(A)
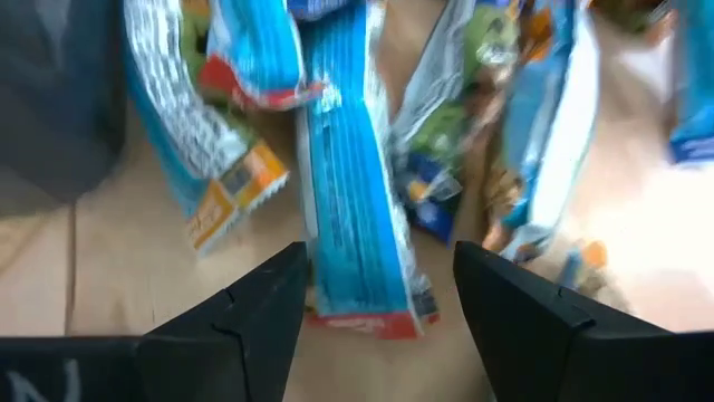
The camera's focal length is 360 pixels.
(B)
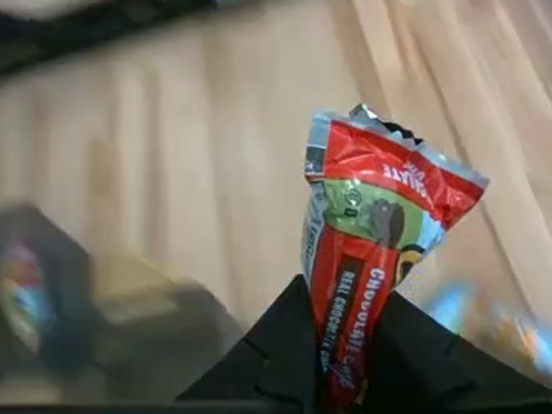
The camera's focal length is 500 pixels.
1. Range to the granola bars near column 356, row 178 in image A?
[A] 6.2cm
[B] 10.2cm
B
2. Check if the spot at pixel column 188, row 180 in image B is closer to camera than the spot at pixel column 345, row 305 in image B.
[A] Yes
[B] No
B
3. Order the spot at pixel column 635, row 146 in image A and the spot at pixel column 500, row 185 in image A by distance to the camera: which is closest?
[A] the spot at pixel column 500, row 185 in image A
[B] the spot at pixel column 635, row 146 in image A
A
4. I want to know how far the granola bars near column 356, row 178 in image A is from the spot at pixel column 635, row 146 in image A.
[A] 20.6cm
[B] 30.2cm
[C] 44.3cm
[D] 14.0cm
D
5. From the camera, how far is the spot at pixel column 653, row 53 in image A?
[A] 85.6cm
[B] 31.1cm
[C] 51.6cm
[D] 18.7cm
D
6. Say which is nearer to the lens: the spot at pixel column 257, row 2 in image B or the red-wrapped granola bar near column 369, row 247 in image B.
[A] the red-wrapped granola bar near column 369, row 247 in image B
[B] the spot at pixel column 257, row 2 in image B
A
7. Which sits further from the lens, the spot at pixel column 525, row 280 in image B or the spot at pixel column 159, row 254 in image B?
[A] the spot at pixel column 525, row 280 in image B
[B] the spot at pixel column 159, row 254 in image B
B
